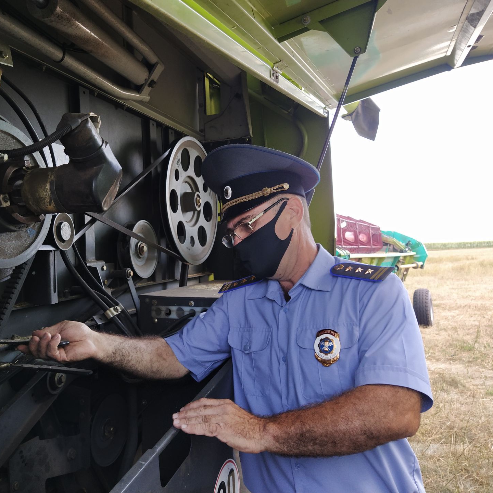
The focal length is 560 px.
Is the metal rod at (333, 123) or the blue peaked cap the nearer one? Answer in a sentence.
The blue peaked cap is nearer.
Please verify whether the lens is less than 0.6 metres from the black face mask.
no
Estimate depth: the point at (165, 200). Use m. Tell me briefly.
1.92 metres.
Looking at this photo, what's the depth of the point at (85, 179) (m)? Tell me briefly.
Looks like 1.12 metres.
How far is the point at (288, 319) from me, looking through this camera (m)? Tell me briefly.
1.33 metres.
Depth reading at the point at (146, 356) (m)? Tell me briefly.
About 1.38 metres.
